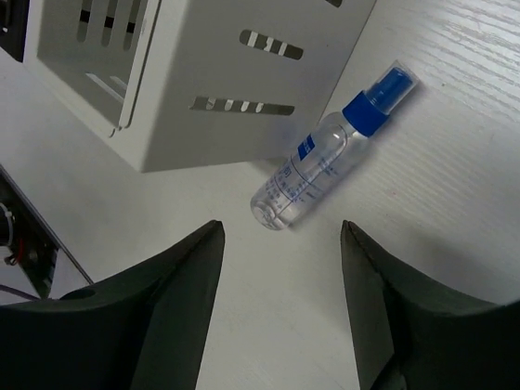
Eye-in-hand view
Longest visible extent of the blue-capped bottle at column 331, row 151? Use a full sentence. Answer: From one end to the other, the blue-capped bottle at column 331, row 151 is roughly 0.132 meters.
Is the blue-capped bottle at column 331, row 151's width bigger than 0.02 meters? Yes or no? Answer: Yes
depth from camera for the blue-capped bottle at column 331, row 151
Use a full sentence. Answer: Looking through the camera, the blue-capped bottle at column 331, row 151 is about 0.214 meters away.
